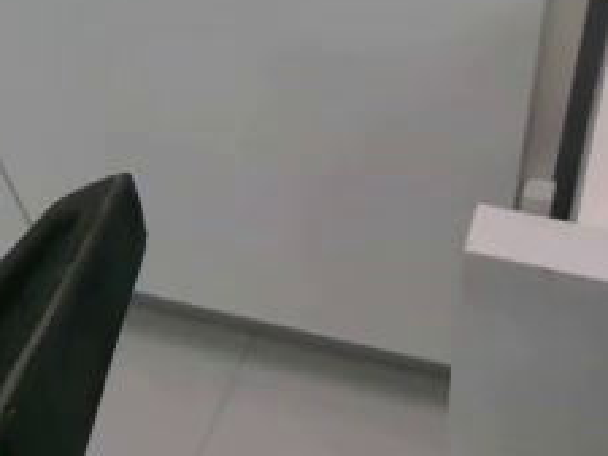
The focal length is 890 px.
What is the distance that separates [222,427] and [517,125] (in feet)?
1.35

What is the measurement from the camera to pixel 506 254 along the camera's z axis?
221 mm

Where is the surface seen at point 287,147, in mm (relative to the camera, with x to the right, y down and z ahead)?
(-9, -46, 499)

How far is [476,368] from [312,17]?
8.85 inches

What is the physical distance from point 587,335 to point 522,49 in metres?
0.20

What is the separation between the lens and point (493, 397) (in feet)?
0.89

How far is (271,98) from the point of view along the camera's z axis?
0.47m

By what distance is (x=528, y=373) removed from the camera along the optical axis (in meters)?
0.25

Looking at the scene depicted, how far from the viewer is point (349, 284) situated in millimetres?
573

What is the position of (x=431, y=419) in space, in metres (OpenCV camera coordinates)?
(0.106, 0.162, 0.726)

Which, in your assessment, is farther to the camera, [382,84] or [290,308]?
[290,308]

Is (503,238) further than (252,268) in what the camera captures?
No

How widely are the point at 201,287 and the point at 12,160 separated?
151 mm

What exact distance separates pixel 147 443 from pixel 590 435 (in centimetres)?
52.3

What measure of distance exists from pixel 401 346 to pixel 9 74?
30.5 centimetres

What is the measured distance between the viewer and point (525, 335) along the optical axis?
9.50 inches

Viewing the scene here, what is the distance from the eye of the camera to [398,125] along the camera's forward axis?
1.499 ft

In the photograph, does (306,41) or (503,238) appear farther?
(306,41)

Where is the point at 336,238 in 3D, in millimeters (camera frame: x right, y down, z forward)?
(20, 7, 542)

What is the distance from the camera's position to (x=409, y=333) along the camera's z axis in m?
0.59

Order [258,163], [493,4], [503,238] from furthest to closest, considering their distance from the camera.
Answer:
1. [258,163]
2. [493,4]
3. [503,238]

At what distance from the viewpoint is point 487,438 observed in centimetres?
28.9

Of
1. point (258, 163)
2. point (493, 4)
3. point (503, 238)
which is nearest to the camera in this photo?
point (503, 238)
